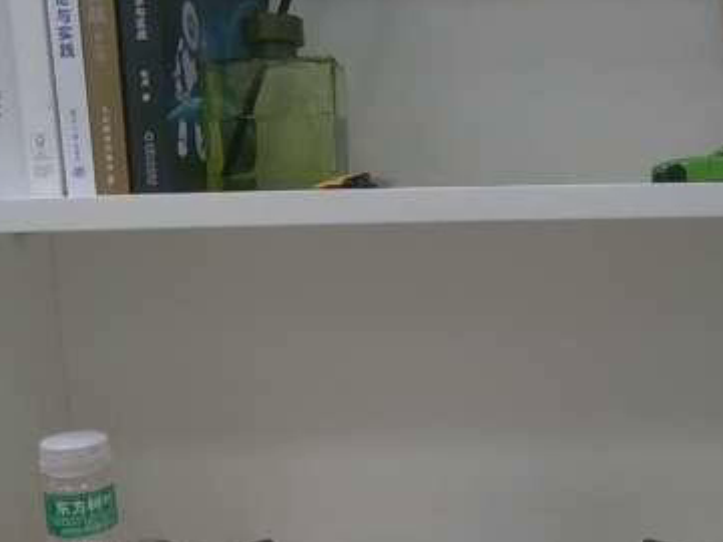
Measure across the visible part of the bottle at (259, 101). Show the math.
Actual span ≈ 9.0 cm
Opposite edges: (205, 104), (341, 97)
Span in pixels = √((341 - 205)² + (104 - 97)²) = 136 px
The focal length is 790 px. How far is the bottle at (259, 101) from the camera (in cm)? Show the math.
Depth = focal length × actual span / span in pixels = 790 × 9.0 / 136 = 52.3 cm
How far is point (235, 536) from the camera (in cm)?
70.5
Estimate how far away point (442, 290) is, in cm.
66.5
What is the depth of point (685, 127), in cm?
64.0
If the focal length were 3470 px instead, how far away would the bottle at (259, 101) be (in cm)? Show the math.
Depth = focal length × actual span / span in pixels = 3470 × 9.0 / 136 = 229.6 cm
